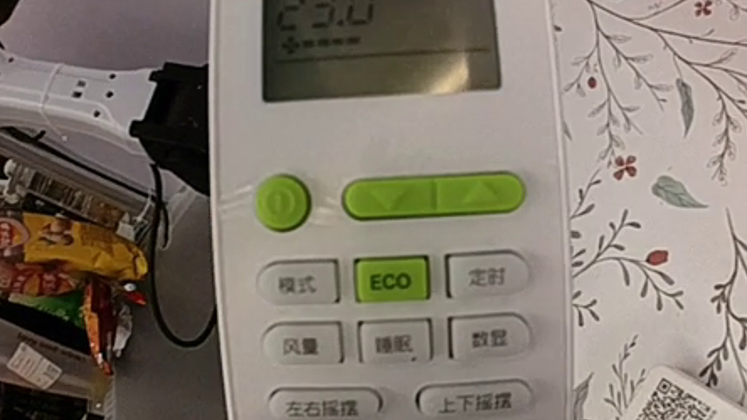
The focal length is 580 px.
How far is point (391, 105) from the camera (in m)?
0.083
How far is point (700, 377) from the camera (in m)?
0.210
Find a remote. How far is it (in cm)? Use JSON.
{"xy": [387, 167], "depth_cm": 8.2}
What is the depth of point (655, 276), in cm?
24.7
